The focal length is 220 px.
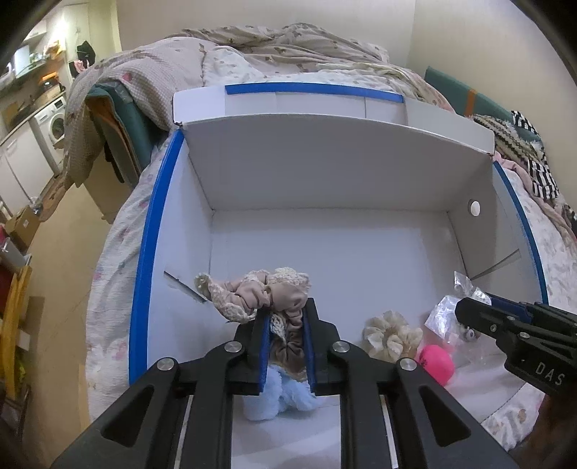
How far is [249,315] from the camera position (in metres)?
0.101

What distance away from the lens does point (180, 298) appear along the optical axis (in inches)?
5.70

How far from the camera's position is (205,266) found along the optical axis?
0.210 metres

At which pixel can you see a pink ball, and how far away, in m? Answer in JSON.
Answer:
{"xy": [435, 362], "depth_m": 0.150}

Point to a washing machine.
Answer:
[54,125]

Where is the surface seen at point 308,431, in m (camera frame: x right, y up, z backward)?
(0.020, -0.166, -0.147)

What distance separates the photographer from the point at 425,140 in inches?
6.31

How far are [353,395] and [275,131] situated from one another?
0.568 ft

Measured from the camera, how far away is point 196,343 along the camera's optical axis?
0.543 ft

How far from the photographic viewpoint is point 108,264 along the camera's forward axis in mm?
231

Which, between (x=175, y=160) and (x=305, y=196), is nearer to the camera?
(x=175, y=160)

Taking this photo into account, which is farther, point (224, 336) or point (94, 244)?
point (94, 244)

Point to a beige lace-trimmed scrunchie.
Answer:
(259, 293)

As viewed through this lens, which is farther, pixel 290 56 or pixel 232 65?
pixel 290 56

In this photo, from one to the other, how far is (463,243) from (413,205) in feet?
0.307

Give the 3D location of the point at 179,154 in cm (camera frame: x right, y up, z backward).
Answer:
(-7.9, 6.7, -14.2)

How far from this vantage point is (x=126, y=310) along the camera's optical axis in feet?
0.673

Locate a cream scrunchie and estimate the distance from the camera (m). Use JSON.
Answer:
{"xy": [391, 333], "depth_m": 0.179}

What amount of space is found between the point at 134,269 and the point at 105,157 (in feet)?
1.854

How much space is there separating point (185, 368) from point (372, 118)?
0.439 meters

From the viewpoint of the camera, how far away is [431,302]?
210 mm
